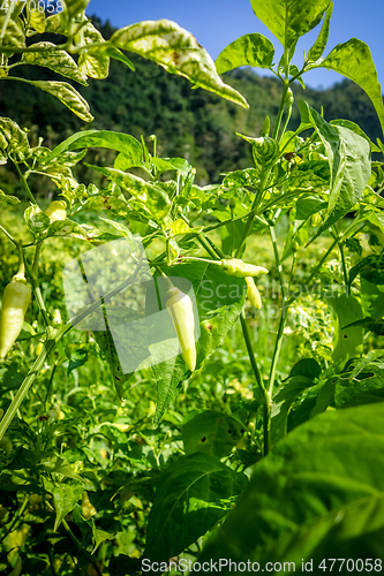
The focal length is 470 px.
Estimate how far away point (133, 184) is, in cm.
21.6
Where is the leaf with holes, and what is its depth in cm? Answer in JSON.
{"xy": [189, 504], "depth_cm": 26.5}
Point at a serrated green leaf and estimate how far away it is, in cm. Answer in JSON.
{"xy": [340, 164], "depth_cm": 21.9}
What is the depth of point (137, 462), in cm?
37.9
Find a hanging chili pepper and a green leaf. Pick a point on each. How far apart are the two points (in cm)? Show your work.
Hanging chili pepper: pixel (183, 324), depth ≈ 22.9 cm
Green leaf: pixel (209, 323), depth ≈ 26.1 cm
Offset across the image ≈ 1.4 cm
Depth offset = 26.1 - 22.9 = 3.2 cm
Distance = √(offset across the image² + depth offset²) = √(1.4² + 3.2²) = 3.5 cm
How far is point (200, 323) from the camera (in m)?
0.262
